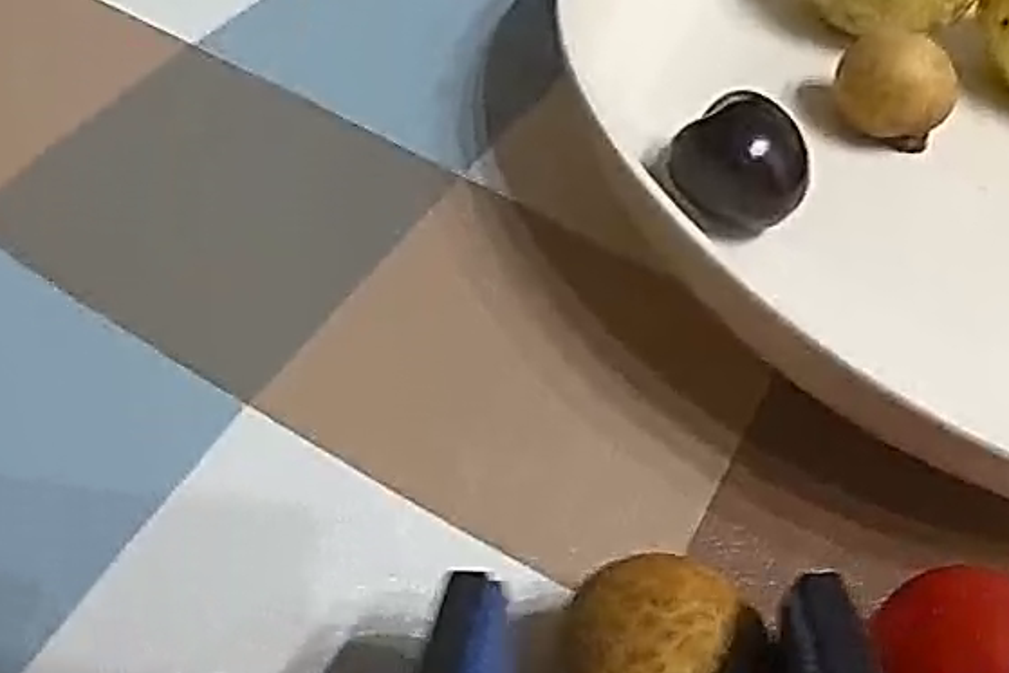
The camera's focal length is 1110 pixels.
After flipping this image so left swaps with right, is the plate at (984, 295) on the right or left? left
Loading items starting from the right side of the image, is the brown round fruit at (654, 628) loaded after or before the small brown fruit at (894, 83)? after
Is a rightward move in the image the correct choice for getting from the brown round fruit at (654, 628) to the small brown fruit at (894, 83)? yes
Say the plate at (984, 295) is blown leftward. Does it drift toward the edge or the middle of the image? the middle
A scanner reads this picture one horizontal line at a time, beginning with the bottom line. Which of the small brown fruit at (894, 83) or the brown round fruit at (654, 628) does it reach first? the brown round fruit
